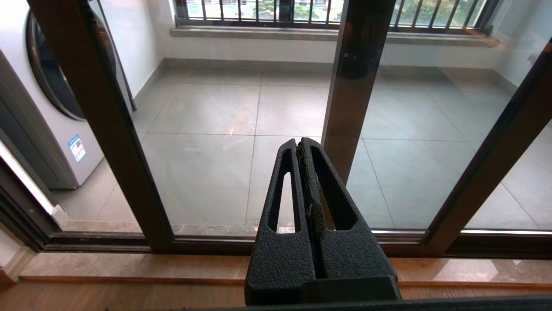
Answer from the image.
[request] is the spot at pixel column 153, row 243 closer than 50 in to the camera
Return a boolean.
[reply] true
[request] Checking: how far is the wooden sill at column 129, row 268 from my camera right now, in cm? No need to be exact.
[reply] 90 cm
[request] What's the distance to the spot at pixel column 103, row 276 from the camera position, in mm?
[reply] 883 mm
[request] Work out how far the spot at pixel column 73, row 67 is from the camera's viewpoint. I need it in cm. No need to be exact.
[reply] 51 cm
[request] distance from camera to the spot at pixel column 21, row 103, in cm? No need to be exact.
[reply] 85 cm
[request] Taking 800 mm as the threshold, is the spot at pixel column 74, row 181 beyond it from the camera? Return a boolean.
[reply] true
